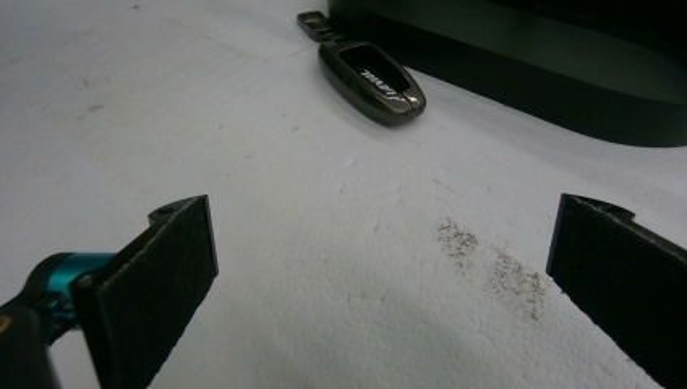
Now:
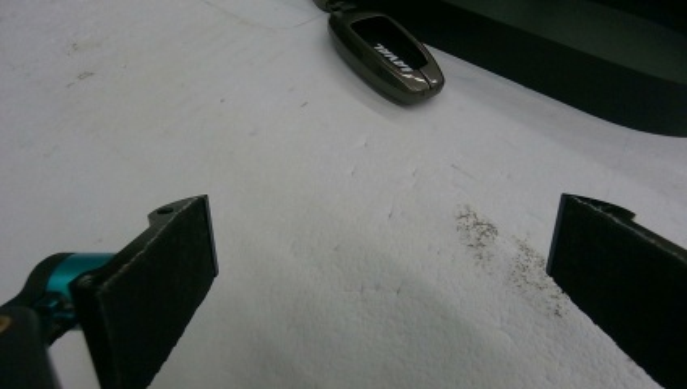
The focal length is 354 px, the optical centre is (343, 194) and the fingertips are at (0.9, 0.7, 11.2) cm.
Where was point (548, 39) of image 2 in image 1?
[521, 61]
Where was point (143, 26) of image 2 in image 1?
[148, 61]
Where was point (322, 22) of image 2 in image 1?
[313, 51]
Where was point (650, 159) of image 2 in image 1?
[624, 169]
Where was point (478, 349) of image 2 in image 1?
[458, 351]
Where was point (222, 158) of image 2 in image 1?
[220, 179]
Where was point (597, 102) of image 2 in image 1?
[571, 118]
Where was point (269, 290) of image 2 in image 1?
[262, 301]
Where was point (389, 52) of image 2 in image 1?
[375, 77]
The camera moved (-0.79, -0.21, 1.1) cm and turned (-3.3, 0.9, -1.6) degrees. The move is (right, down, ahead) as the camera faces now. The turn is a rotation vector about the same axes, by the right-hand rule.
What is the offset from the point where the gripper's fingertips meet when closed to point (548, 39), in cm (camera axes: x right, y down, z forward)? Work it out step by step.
In image 1: (521, 61)
Lens distortion: small
Corrected for the turn = (521, 61) rotated by (3.3, -0.9, 1.6) degrees = (522, 43)
Disparity in x = 522 - 548 = -26 px
Pixels from centre = 522 - 343 = 179 px
Depth = (focal length × move right - pixels from centre × move ahead) / disparity = (354 × (-0.79) - 179 × 1.1) / (-26) = (-279.66 - 196.9) / (-26) = -476.56 / (-26) = 18.3 cm
Right of the camera ≈ 10.8 cm
Down from the camera ≈ -8.1 cm
From the fingertips = (right, down, depth) - fingertips = (10.8, -8.1, 18.3) - (0.9, 0.7, 11.2) = (9.9, -8.8, 7.1) cm
Between the fingers? no
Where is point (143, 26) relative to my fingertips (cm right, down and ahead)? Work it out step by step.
In image 1: (148, 61)
Lens distortion: small
Corrected for the turn = (148, 61) rotated by (3.3, -0.9, 1.6) degrees = (140, 30)
Disparity in y = 30 - 26 = 4 px, too small to triangulate
Depth by eye ≈ 22.7 cm
Right of the camera ≈ -13.0 cm
Down from the camera ≈ -10.9 cm
From the fingertips = (right, down, depth) - fingertips = (-13.0, -10.9, 22.7) - (0.9, 0.7, 11.2) = (-13.9, -11.6, 11.5) cm
Between the fingers? no
